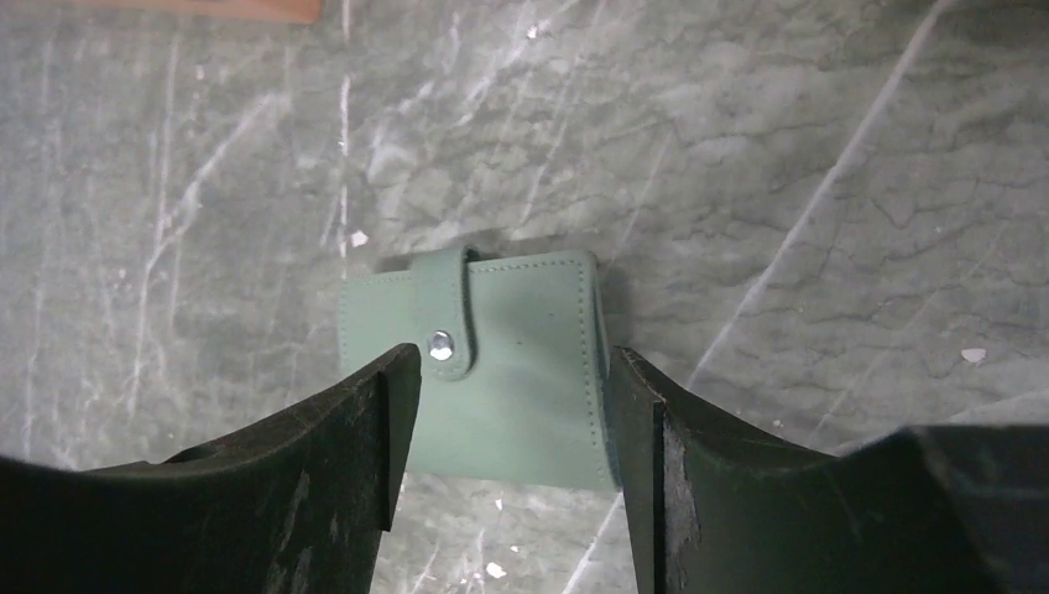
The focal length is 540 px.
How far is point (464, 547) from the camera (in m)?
0.21
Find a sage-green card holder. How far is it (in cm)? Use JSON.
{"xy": [500, 321], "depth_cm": 17.1}
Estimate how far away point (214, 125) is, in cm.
25.7
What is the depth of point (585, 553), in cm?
18.6
